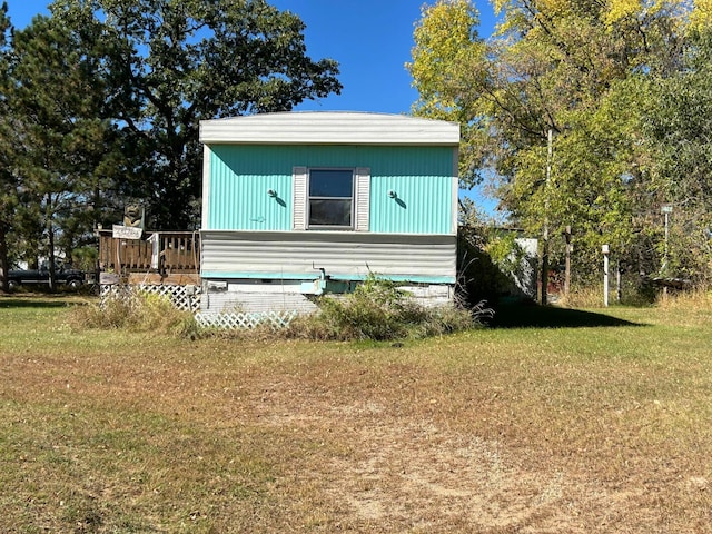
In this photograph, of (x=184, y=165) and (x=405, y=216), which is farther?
(x=184, y=165)

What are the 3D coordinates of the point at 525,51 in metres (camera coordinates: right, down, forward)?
(5.79, -7.34, 20.72)

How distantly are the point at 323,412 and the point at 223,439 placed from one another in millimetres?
1169

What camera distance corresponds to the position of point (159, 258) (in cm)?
1169

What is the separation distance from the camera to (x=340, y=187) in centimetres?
1080

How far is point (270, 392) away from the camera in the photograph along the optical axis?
629 centimetres

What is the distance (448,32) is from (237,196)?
18.6 m

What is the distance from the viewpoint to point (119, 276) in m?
11.7

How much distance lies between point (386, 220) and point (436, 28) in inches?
721

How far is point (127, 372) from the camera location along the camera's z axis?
716cm

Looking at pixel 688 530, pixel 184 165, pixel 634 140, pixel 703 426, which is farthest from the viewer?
pixel 184 165

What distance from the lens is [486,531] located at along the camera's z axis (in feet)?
10.3

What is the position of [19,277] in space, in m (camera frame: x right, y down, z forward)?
(-15.39, 0.48, 27.77)

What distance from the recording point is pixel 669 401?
18.4ft

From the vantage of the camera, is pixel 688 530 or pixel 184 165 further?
pixel 184 165

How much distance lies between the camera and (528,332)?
1059cm

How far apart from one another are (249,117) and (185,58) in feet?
51.9

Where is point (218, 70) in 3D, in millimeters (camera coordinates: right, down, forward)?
(-5518, -7886, 24391)

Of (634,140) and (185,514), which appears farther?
(634,140)

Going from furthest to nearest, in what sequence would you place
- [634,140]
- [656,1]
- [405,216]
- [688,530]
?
1. [656,1]
2. [634,140]
3. [405,216]
4. [688,530]

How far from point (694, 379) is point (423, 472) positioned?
4.11 metres

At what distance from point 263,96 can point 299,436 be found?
20876mm

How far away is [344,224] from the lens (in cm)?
1073
